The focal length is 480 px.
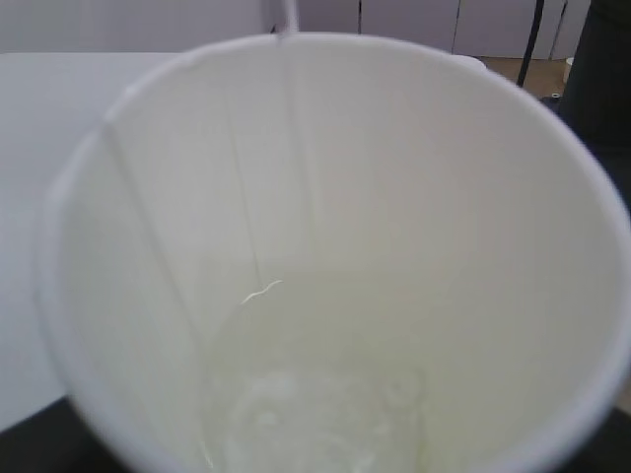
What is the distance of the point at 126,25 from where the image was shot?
2.615ft

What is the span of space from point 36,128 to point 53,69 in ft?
0.419

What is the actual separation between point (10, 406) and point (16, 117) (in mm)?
318

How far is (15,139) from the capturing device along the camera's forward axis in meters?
0.438

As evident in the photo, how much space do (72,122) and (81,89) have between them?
6.7cm

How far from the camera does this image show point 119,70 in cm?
53.0

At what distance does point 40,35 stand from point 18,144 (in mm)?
345

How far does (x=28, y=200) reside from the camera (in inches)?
14.66

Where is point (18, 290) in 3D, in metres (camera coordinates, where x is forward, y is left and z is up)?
(0.307, 0.186, -0.044)

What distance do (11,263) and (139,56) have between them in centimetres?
31.2

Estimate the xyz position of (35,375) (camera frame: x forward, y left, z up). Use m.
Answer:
(0.262, 0.150, -0.083)

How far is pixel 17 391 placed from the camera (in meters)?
0.255

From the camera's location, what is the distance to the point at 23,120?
0.461 metres

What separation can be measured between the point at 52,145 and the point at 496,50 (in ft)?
5.448

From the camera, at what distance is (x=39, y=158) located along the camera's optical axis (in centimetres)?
41.4

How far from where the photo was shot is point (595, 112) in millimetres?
361

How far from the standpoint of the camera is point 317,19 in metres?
1.693

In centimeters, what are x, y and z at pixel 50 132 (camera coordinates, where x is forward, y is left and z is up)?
(44.4, 24.0, 8.0)
